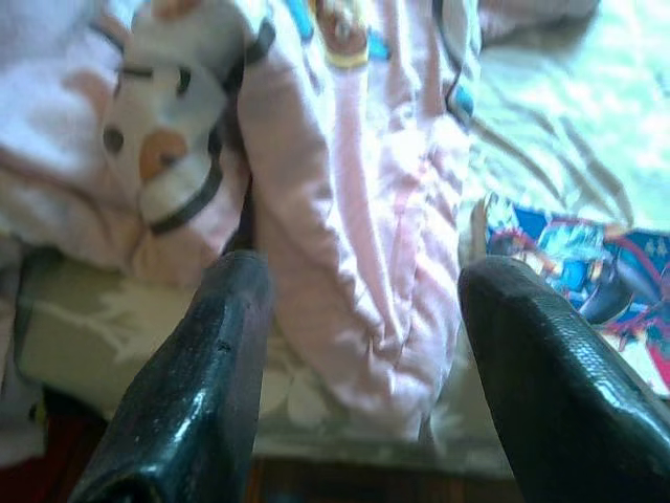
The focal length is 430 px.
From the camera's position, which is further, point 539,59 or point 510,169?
point 539,59

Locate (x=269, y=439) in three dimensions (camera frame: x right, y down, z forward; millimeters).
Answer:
(-56, 156, 359)

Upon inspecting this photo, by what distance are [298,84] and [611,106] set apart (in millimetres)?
440

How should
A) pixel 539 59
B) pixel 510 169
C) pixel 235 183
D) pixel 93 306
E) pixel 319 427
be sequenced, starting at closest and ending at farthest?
1. pixel 235 183
2. pixel 93 306
3. pixel 319 427
4. pixel 510 169
5. pixel 539 59

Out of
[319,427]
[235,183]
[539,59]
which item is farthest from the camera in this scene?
[539,59]

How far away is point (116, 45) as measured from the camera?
1.067 feet

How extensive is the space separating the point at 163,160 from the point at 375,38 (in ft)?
0.86

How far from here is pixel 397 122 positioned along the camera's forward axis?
1.245ft

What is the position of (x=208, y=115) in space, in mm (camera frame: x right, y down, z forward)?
(-70, -77, 233)

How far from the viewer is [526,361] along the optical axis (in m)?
0.07

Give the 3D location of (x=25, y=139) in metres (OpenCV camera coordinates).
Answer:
(-0.177, -0.066, 0.240)

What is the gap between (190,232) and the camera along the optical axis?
0.759 ft

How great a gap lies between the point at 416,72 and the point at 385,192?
130 millimetres

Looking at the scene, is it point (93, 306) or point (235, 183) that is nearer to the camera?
point (235, 183)

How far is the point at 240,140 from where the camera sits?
10.44 inches

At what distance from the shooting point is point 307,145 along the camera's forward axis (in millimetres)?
255

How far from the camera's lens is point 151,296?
29.8 centimetres

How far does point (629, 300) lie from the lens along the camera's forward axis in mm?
369

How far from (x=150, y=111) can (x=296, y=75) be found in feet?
0.27

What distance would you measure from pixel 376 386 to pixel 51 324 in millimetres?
228

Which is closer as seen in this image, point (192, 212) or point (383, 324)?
point (192, 212)

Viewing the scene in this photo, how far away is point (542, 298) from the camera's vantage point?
7.4 centimetres

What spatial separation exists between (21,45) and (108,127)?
0.14 meters
